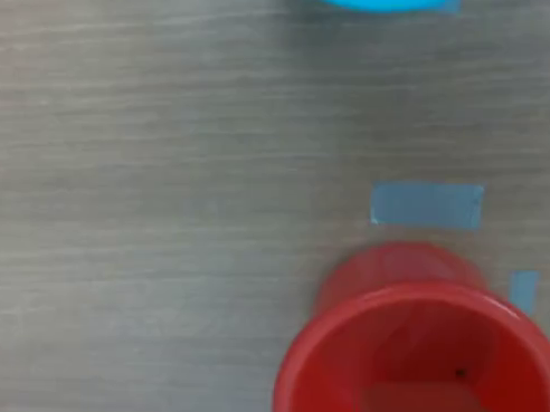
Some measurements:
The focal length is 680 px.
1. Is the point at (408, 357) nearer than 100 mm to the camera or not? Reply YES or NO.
NO.
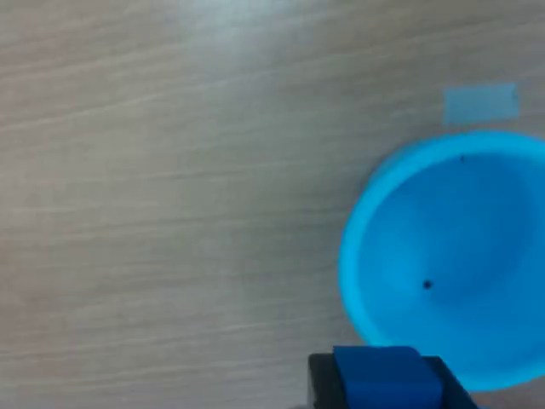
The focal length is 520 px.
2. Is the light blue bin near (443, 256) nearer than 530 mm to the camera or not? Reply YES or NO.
YES.
